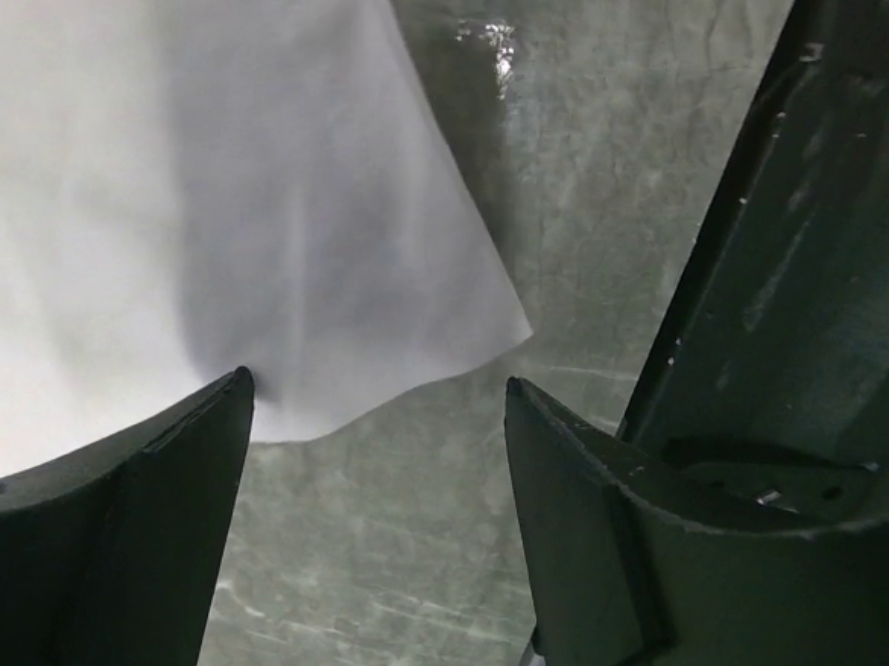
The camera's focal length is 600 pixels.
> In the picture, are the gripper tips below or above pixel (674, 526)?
Above.
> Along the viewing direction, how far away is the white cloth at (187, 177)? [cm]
Roughly 13.1 cm.
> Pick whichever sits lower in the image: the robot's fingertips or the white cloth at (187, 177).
The robot's fingertips.
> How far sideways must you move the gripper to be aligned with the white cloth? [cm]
Left: 4.2 cm.
